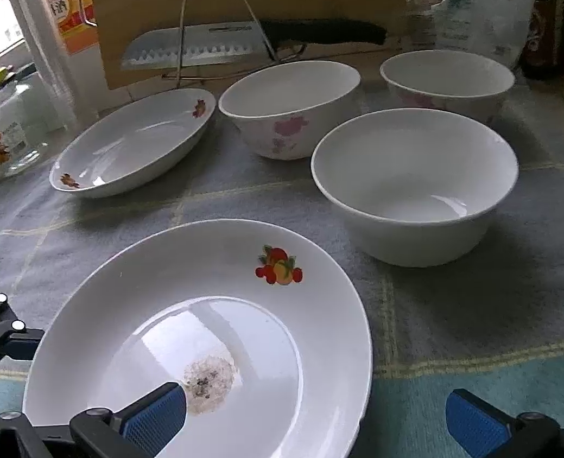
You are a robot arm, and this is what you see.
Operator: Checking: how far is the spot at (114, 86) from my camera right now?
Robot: 45.6cm
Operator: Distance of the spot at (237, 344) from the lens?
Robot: 20.1cm
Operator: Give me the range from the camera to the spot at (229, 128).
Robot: 39.6cm
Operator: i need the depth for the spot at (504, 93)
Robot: 25.6cm
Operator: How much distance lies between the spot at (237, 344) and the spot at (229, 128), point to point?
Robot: 25.4cm
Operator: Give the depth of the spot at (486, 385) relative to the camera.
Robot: 15.7cm
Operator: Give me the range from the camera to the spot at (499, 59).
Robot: 36.9cm
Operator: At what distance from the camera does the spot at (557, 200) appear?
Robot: 23.4cm
